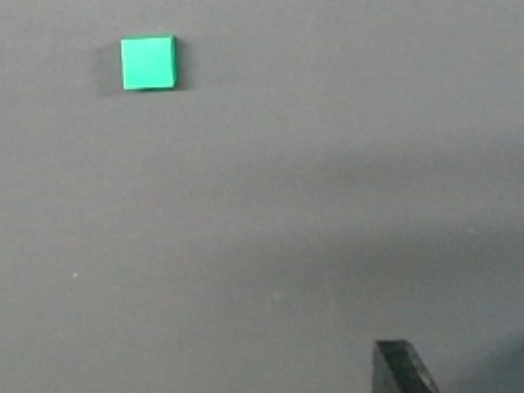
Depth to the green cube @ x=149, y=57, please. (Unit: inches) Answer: 21 in.
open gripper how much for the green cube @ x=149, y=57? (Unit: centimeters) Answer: Just about 4 cm.
